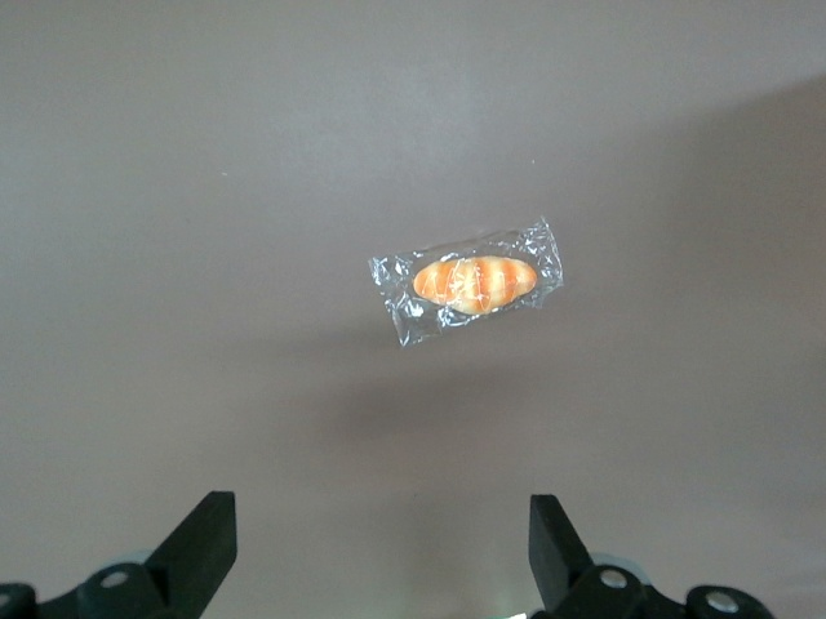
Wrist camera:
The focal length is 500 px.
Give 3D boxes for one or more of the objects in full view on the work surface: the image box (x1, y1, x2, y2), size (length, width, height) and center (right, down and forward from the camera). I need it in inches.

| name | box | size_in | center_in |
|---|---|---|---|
| plastic wrapped bread | [369, 218, 563, 347] | [8.1, 4.0, 1.0] | [2.5, -1.1, 22.1] |

